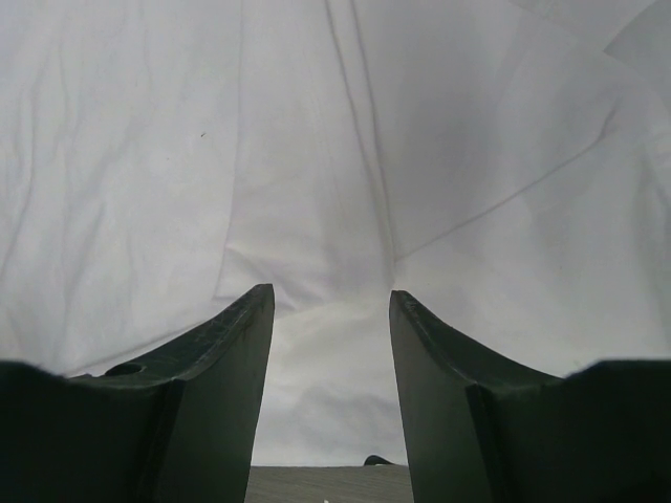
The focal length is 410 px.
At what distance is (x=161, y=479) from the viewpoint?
64 mm

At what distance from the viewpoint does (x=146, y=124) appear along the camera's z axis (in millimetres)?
233

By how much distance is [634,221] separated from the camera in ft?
0.482

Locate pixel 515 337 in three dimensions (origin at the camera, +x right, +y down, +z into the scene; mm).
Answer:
(78, 38, 178)

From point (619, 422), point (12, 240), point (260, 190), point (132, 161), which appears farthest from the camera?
point (12, 240)

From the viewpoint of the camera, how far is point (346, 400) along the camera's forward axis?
0.755 feet

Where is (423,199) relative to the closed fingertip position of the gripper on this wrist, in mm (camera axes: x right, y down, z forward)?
(40, -40, 29)

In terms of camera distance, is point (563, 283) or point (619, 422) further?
point (563, 283)

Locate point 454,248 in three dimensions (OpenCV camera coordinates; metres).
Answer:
(0.051, -0.001, 0.179)

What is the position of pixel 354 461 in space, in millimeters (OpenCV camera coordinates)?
(11, 125, 241)

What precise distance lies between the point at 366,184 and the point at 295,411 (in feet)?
0.484

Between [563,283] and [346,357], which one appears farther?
[346,357]

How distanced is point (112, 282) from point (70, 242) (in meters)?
0.047

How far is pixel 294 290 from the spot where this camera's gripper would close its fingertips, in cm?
6.9

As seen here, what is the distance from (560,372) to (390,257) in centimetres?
8.8

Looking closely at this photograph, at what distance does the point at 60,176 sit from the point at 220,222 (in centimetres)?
14.2

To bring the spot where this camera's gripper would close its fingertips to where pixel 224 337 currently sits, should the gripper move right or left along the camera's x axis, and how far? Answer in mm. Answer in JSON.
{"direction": "left", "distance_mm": 23}

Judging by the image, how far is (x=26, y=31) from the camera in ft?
0.830

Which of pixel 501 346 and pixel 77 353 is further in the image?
pixel 77 353

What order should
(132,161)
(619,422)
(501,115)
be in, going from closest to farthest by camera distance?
(619,422) → (501,115) → (132,161)

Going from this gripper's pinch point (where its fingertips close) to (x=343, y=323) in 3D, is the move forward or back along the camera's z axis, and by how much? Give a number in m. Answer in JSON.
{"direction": "forward", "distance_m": 0.063}

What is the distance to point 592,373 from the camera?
38 millimetres

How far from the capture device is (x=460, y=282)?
0.182m

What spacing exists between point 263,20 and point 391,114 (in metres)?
0.074

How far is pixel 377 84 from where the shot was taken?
17.2 centimetres

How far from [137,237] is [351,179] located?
0.514 ft

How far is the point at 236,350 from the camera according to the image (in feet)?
0.320
